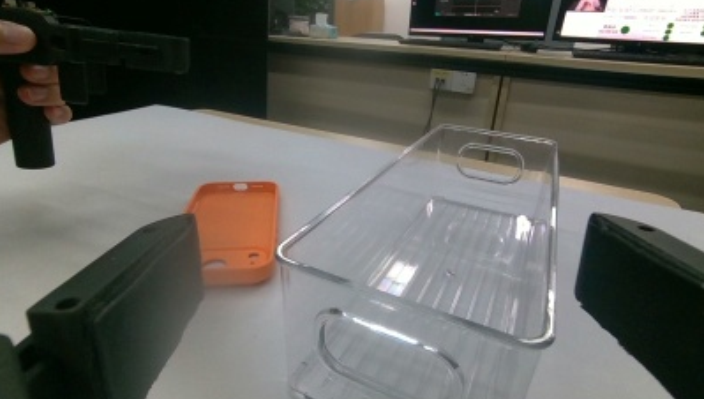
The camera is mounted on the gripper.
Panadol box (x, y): Panadol box not found
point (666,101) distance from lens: 1199 millimetres
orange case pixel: (232,226)
